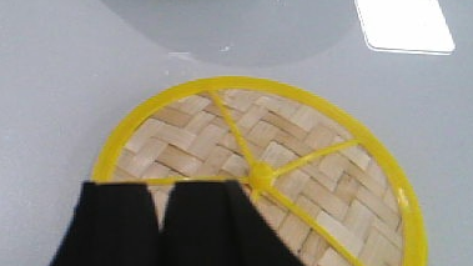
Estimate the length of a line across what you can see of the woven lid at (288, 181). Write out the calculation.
Physical size ≈ 21.8 cm
Opposite edges: (137, 106), (428, 251)
Apparent size = √((428 − 137)² + (251 − 106)²) = 325 px
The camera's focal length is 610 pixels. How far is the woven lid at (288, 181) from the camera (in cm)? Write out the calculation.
Depth = focal length × physical size ÷ apparent size = 610 × 21.8 ÷ 325 = 40.9 cm
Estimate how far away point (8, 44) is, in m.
0.53
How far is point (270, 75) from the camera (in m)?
0.52
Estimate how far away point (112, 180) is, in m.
0.42
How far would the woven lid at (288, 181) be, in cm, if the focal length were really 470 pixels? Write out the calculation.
Depth = focal length × physical size ÷ apparent size = 470 × 21.8 ÷ 325 = 31.5 cm
